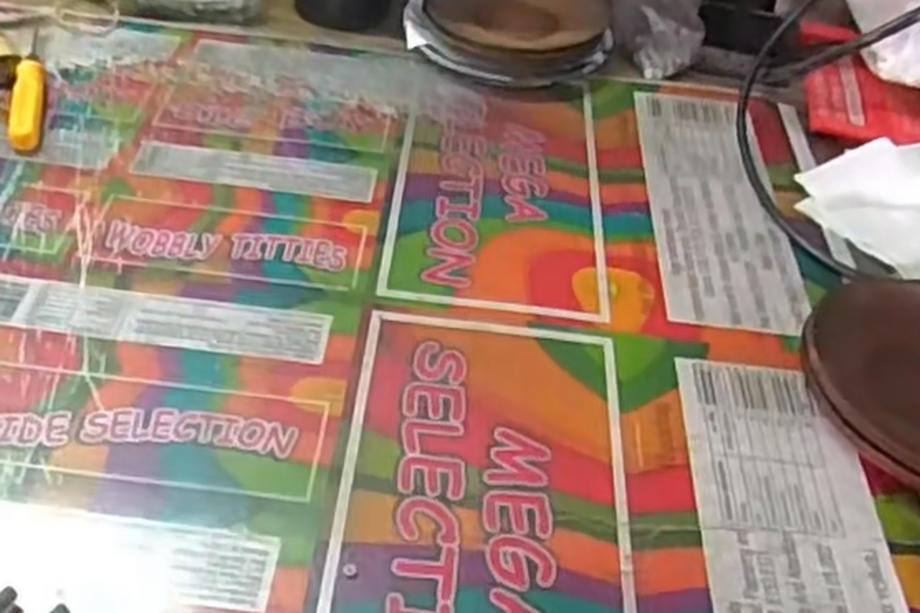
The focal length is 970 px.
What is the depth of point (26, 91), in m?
0.54
